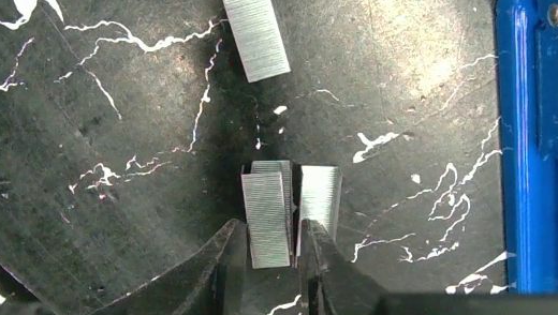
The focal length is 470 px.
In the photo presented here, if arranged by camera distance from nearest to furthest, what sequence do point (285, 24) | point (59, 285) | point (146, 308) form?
point (146, 308)
point (285, 24)
point (59, 285)

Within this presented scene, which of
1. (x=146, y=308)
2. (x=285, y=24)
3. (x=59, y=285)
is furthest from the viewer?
(x=59, y=285)

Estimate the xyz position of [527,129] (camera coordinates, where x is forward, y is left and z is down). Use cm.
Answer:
(13.6, -7.4, -0.8)

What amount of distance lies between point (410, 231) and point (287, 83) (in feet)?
0.222

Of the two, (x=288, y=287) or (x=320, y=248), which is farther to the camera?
(x=288, y=287)

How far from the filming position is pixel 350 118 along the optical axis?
145 mm

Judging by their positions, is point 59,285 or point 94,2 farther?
point 59,285

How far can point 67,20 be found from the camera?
134 mm

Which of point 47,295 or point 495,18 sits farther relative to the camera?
point 47,295

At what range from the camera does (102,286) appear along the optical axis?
16.8 cm

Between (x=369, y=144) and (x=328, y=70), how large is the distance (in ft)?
0.090

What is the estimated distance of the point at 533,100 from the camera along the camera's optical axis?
0.133 meters

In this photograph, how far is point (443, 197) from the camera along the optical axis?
6.10 inches

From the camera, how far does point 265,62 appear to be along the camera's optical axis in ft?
0.430

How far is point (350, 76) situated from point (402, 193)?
0.044 metres

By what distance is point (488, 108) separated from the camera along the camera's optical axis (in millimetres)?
143

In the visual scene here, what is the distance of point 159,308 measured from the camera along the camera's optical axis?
78mm

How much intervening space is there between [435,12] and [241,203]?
84 mm

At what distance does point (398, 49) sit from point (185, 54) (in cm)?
6.3

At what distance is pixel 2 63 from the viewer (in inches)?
5.47

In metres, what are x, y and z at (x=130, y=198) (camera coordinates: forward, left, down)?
(0.155, 0.049, 0.014)

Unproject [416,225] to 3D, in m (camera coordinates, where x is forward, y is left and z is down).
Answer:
(0.159, -0.048, 0.024)

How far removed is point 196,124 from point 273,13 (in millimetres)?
42
